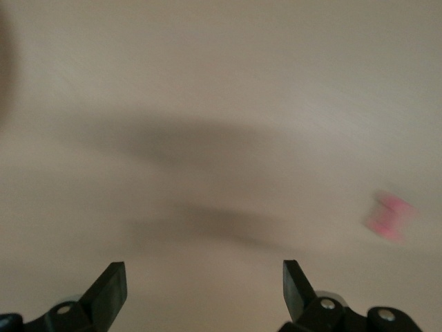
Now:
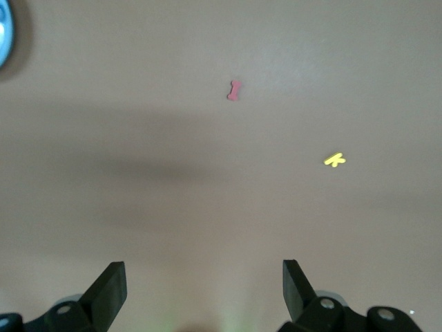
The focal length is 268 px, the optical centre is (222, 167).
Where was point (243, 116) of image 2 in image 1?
[419, 296]
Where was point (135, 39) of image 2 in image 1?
[209, 128]
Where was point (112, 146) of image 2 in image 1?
[141, 312]
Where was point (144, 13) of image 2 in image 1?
[233, 81]
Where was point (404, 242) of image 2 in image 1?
out of view
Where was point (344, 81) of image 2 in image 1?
out of view
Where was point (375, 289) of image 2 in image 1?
out of view
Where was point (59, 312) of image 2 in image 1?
on the gripper
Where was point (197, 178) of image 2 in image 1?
out of view
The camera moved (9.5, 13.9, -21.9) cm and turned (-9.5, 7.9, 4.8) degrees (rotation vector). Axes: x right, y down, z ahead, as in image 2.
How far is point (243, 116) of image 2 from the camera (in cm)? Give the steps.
In image 1: (419, 296)
Lens distortion: small
Corrected for the turn = (419, 296) rotated by (9.5, -7.9, -4.8) degrees = (365, 224)
Disparity in x = 365 - 243 = 122 px
Pixels from centre = 365 - 222 = 143 px
Depth = (focal length * move right - pixels from centre * move ahead) / disparity = (268 * 9.5 - 143 * (-21.9)) / 122 = (2546 - (-3131.7)) / 122 = 5677.7 / 122 = 46.5 cm
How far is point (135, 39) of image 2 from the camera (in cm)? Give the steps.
In image 1: (209, 128)
Lens distortion: small
Corrected for the turn = (209, 128) rotated by (9.5, -7.9, -4.8) degrees = (165, 83)
Disparity in y = 83 - 39 = 44 px
Pixels from centre = 83 - 167 = -84 px
Depth = (focal length * move down - pixels from centre * move ahead) / disparity = (268 * 13.9 - (-84) * (-21.9)) / 44 = (3725.2 - 1839.6) / 44 = 1885.6 / 44 = 42.9 cm
